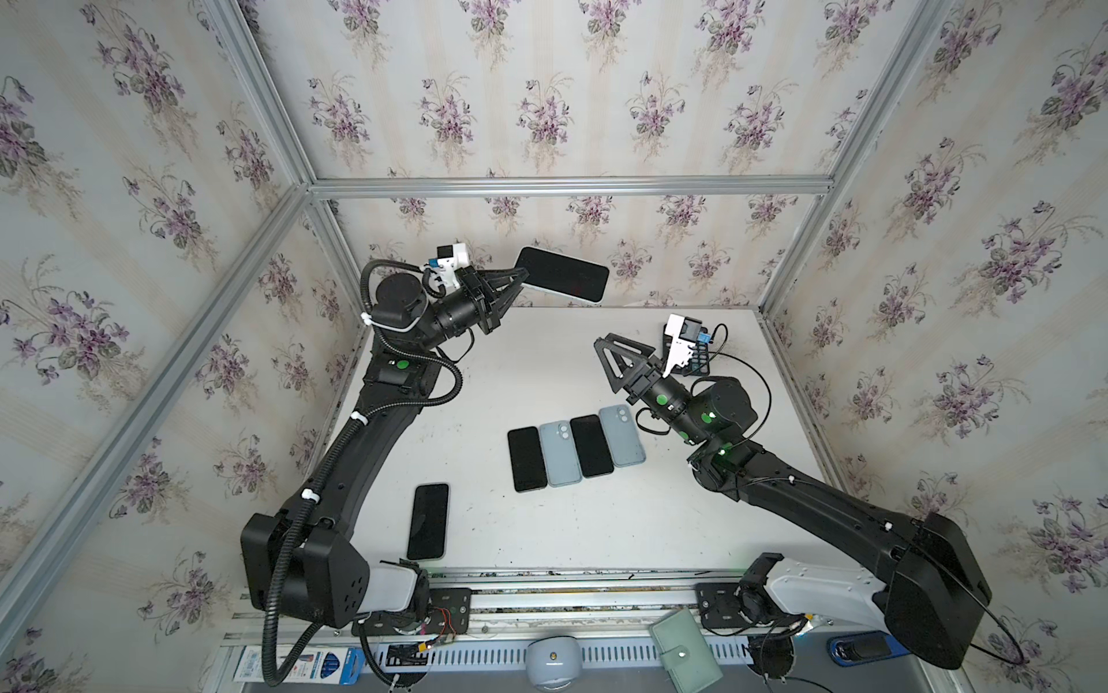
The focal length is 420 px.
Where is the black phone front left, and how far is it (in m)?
(427, 540), 0.807 m
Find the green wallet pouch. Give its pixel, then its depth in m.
(680, 642), 0.708 m
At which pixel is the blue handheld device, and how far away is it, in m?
(854, 649), 0.664 m
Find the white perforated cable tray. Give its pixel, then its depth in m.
(622, 651), 0.710 m
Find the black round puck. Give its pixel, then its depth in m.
(773, 652), 0.720 m
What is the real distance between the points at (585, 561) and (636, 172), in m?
0.864
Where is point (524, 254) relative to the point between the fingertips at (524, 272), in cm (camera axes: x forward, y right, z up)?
2.1, -0.3, 3.3
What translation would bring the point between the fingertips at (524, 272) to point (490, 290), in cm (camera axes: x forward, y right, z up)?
-4.2, -4.6, -3.3
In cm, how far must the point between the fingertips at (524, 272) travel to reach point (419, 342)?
20.2
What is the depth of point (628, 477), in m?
0.913
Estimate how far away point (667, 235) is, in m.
1.131
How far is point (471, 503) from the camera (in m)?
0.864
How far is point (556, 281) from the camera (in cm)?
65.3
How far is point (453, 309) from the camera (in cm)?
59.9
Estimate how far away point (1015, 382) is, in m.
0.633
